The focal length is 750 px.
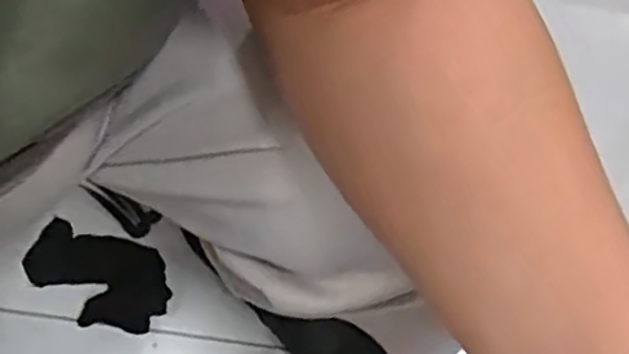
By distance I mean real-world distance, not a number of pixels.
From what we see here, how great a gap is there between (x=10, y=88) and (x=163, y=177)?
4.97 inches

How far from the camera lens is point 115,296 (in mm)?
748

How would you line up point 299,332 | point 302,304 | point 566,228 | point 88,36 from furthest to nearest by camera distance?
point 299,332 > point 302,304 > point 88,36 > point 566,228

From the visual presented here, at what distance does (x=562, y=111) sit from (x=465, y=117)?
0.036m

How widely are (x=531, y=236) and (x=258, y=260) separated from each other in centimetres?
20.1

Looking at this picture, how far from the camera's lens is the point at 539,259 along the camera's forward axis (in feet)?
0.794

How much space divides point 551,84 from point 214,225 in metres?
0.210

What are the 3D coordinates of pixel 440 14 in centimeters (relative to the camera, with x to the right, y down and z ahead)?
(4.6, -6.0, 27.6)

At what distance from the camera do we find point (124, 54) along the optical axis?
32.8 centimetres

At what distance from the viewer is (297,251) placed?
0.379 m

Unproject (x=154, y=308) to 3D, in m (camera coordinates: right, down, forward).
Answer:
(-0.157, 0.129, 0.742)

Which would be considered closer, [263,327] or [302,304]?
[302,304]

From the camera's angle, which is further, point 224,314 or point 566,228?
point 224,314

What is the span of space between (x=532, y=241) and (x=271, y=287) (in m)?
0.199

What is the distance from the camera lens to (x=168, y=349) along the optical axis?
0.753m

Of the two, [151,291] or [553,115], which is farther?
[151,291]

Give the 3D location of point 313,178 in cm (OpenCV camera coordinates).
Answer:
(0.0, 0.1, 34.9)

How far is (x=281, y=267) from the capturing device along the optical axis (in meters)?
0.404

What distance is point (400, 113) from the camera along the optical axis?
0.274 metres

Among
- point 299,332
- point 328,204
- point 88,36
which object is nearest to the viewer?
point 88,36

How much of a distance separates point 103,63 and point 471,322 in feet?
0.606

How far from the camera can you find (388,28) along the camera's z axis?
278 mm

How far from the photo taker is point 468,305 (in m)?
0.258
